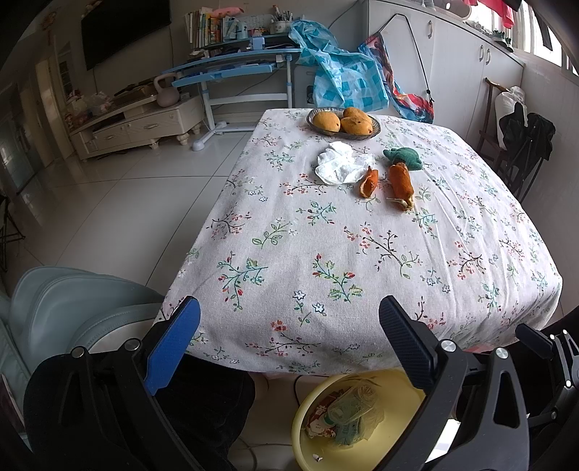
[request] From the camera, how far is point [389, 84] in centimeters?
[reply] 93.2
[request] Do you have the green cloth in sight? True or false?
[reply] True
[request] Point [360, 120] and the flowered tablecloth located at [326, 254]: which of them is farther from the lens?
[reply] point [360, 120]
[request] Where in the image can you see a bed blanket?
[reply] Not in the image
